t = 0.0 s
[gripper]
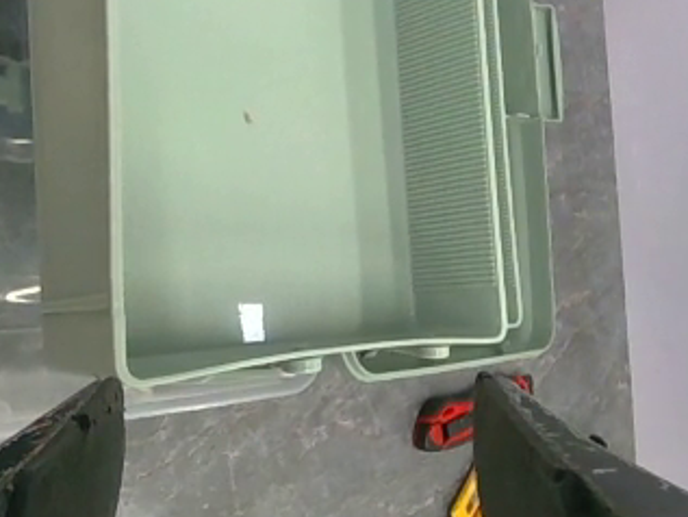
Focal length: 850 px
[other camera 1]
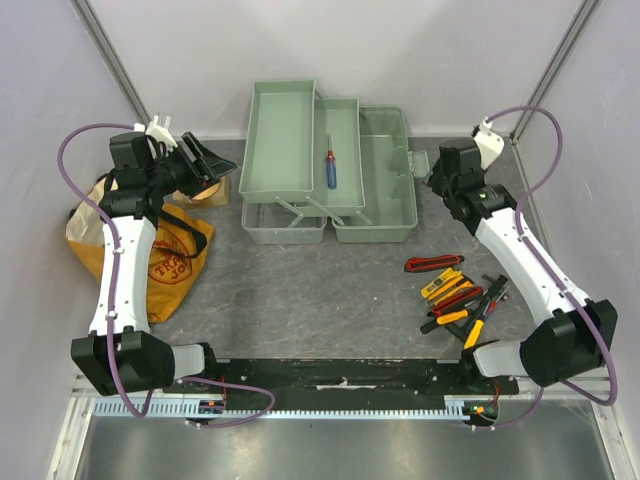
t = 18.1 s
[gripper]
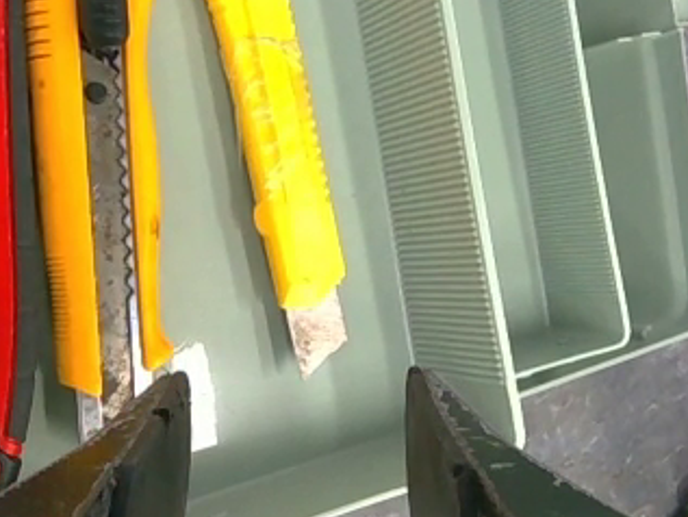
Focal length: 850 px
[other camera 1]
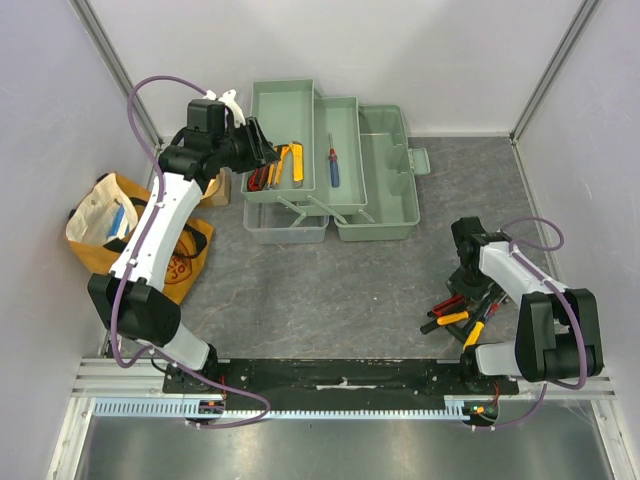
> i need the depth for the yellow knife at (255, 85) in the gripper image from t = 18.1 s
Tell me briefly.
About 232mm.
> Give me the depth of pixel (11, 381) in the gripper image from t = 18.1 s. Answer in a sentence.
Pixel (11, 381) in the gripper image from t = 18.1 s sits about 193mm away.
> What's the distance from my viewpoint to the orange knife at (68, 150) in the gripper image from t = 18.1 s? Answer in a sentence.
It's roughly 203mm from the lens.
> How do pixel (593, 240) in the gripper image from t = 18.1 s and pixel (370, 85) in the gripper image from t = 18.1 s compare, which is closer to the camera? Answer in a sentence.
Pretty sure it's pixel (370, 85) in the gripper image from t = 18.1 s.
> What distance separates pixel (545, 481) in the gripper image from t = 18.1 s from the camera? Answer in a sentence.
It's roughly 96mm from the lens.
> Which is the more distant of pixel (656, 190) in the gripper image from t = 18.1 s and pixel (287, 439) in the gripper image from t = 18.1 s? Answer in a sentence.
Pixel (656, 190) in the gripper image from t = 18.1 s is further away.
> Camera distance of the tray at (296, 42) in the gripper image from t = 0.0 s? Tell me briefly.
314mm or so.
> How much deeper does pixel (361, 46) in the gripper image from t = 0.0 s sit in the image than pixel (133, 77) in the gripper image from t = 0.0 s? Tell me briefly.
Around 82mm, I think.
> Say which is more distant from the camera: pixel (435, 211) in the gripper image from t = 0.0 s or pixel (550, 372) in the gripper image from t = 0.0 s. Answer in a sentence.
Pixel (550, 372) in the gripper image from t = 0.0 s lies farther out.
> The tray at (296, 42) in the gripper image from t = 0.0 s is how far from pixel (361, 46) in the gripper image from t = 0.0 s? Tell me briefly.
~37mm
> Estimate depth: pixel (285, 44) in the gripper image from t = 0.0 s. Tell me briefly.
Close to 310mm.
